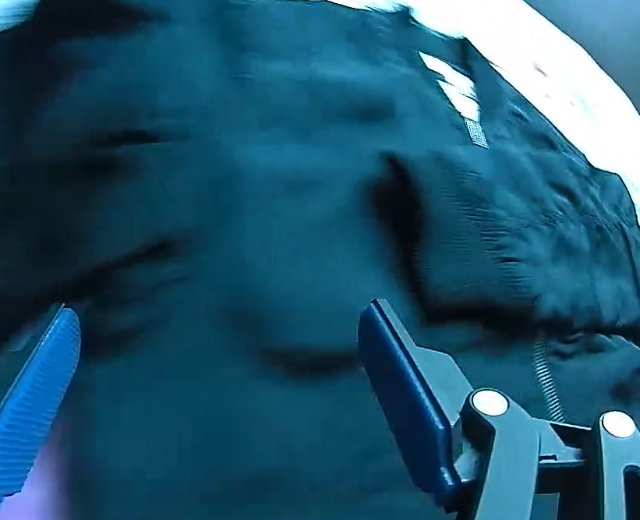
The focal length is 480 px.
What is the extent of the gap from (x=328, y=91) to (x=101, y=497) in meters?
0.24

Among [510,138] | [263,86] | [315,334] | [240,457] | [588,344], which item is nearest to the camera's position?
[240,457]

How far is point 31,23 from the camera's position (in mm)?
172

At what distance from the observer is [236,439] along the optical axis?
0.495ft

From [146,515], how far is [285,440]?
0.05m

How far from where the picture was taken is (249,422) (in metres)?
0.16

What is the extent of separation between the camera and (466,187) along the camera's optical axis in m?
0.28

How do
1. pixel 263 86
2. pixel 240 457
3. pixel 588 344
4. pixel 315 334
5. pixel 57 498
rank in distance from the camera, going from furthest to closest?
pixel 588 344
pixel 263 86
pixel 315 334
pixel 240 457
pixel 57 498

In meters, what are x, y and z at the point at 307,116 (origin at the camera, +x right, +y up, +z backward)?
(-0.006, 0.077, -0.253)

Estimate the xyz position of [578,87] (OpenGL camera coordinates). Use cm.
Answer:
(37.2, 21.6, -57.2)

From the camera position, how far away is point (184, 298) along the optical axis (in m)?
0.16

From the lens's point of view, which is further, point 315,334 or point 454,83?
point 454,83

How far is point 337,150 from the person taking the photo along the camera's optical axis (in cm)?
25.2

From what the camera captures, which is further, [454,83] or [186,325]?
[454,83]

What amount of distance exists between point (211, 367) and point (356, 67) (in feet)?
0.74

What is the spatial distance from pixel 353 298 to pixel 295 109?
0.11 metres

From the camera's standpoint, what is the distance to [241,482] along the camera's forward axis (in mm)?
144

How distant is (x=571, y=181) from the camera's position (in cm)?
38.6

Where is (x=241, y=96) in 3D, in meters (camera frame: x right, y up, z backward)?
(-0.038, 0.082, -0.230)

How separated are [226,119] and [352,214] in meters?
0.07

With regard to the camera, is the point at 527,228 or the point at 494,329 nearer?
the point at 494,329

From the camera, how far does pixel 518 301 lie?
255 millimetres
